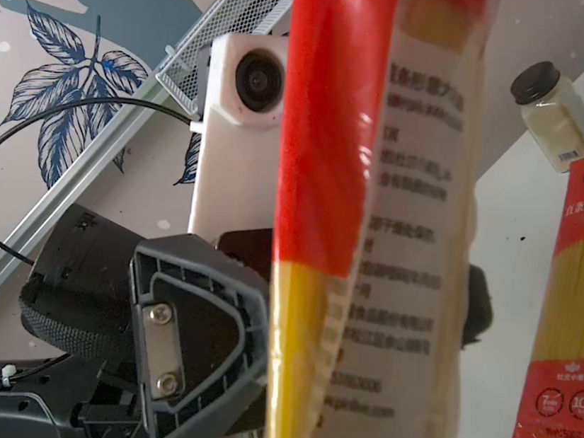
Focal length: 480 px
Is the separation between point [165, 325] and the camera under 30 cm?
Yes.
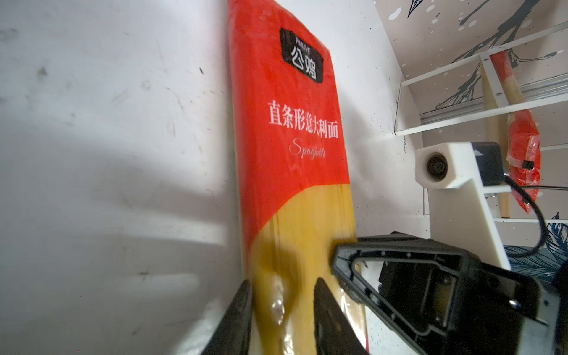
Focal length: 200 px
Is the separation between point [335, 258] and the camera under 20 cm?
Yes.
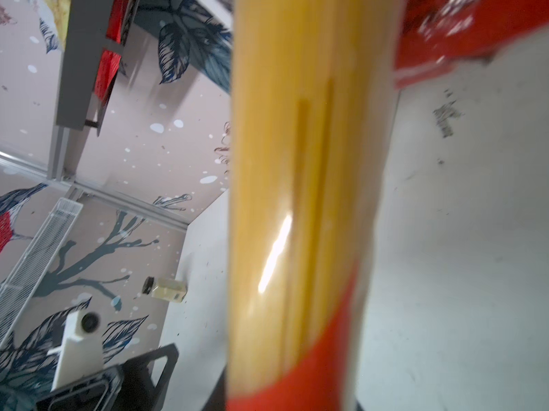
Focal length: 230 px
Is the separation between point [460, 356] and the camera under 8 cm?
No.
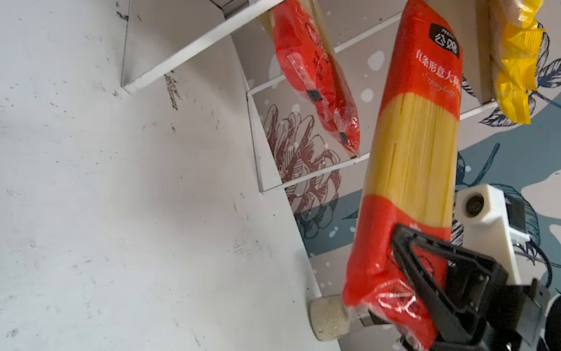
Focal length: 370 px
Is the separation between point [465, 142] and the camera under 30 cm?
No.
